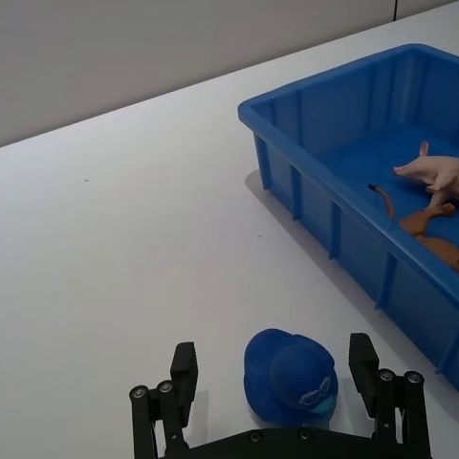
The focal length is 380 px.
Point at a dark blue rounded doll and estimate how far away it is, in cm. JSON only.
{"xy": [291, 375], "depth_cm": 15.9}
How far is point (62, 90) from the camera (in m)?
0.437
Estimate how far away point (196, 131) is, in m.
0.398
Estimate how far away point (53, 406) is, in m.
0.197
